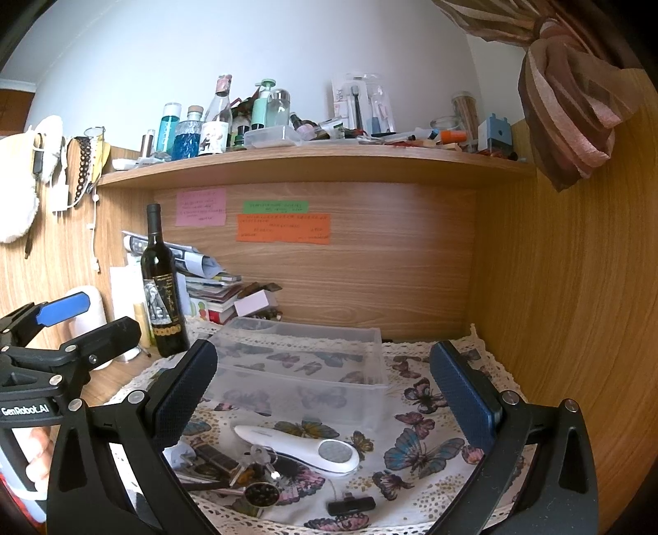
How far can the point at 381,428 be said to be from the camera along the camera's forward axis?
0.884 ft

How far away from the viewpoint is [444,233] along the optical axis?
0.481 meters

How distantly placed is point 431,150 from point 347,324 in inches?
15.50

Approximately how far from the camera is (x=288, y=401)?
0.927 feet

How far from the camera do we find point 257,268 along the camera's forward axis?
549mm

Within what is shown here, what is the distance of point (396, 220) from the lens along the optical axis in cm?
49.1

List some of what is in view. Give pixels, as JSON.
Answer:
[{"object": "small black clip", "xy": [352, 505]}]

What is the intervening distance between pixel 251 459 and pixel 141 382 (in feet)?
0.812

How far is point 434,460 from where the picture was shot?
20.2cm

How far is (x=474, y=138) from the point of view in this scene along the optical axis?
13.95 inches

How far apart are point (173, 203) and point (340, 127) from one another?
47.7cm

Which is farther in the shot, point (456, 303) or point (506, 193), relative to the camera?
point (456, 303)

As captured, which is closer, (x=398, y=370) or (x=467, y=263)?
(x=398, y=370)

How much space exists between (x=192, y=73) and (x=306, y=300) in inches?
27.54

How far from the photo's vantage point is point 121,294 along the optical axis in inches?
16.11

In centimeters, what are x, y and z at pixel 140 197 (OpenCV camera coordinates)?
(-44.3, -18.4, 48.4)

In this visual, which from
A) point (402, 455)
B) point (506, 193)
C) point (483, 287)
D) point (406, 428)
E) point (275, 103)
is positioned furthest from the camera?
point (483, 287)

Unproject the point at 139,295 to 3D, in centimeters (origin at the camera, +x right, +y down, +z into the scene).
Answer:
(-38.6, 4.8, 43.4)
